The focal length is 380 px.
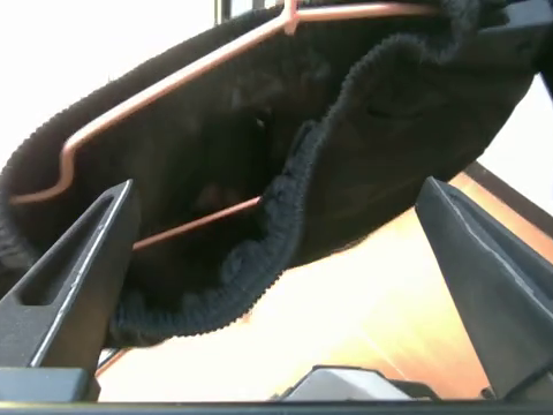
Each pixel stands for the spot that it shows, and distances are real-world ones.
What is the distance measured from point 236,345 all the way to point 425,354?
1.954ft

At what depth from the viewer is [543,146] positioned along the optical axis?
1.260 metres

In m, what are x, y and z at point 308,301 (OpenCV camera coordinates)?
(0.101, 0.303, 1.215)

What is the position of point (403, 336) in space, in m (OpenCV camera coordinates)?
(0.406, 0.412, 1.217)

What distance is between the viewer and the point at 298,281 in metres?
1.238

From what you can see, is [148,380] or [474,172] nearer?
[148,380]

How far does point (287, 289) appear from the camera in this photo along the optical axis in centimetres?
121.9

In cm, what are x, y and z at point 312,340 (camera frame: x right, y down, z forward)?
(11.1, 41.2, 116.2)

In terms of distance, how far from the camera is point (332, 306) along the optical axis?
1225 mm

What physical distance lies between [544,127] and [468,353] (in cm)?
75.7

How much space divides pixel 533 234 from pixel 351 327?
77.0 centimetres

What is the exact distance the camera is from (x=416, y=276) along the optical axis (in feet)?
4.340

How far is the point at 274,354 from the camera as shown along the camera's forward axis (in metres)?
1.121

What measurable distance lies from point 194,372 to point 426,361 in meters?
0.716

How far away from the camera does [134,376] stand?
1020 millimetres

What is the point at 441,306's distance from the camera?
128.3 centimetres

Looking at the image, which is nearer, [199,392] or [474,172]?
[199,392]

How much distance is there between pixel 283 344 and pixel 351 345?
0.216 m

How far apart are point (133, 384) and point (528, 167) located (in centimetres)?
145.3

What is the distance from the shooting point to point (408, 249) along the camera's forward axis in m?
1.366
